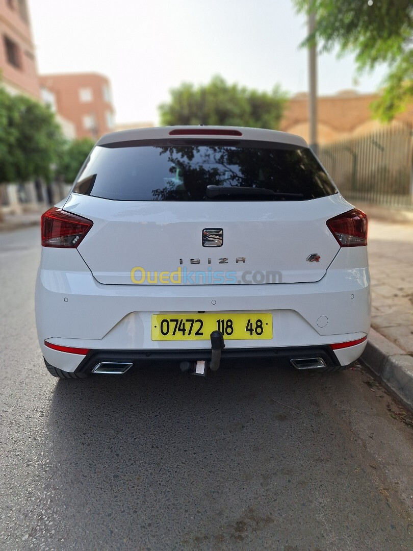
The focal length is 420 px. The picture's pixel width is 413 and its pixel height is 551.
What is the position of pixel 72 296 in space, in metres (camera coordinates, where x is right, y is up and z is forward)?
(-0.71, -0.11, 2.19)

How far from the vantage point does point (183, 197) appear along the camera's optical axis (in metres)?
2.28

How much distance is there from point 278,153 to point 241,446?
1.74 m

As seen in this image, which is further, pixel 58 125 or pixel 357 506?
pixel 58 125

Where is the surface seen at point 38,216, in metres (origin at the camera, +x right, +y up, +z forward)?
(-10.77, 3.81, 26.69)

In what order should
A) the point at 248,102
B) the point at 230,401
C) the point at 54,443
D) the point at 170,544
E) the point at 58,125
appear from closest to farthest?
1. the point at 170,544
2. the point at 54,443
3. the point at 230,401
4. the point at 58,125
5. the point at 248,102

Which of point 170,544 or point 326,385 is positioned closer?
point 170,544

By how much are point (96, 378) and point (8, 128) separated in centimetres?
1617

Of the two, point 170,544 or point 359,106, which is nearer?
point 170,544

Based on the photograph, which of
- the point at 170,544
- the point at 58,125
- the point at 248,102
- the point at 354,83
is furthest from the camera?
the point at 248,102

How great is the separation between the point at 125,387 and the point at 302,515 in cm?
150

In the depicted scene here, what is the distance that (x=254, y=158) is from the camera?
2.54 m

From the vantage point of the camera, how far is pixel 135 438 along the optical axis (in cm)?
233

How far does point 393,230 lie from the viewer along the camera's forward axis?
966cm

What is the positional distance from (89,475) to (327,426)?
134 cm

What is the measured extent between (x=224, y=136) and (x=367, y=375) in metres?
2.01

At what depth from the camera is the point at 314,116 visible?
11.4 metres

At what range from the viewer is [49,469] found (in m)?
2.09

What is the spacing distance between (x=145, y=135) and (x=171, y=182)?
1.40 ft

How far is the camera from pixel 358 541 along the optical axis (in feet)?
5.47

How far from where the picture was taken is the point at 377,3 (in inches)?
185

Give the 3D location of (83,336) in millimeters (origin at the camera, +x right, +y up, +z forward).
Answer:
(-651, -326, 2211)

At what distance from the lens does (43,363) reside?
3361mm
